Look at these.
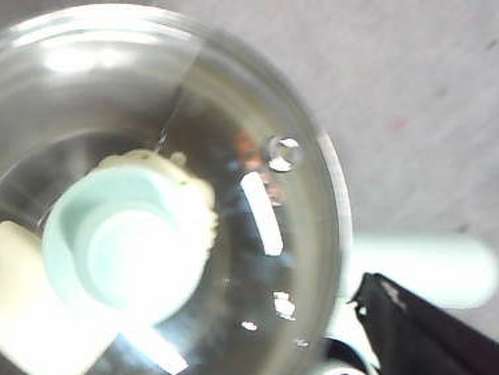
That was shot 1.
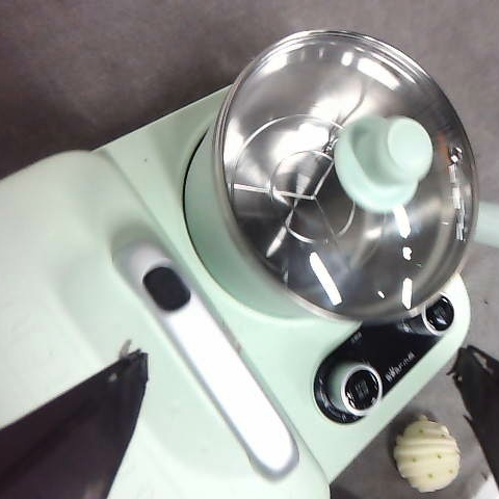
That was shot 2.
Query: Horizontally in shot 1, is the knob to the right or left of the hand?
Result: left
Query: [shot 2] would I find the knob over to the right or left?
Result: right
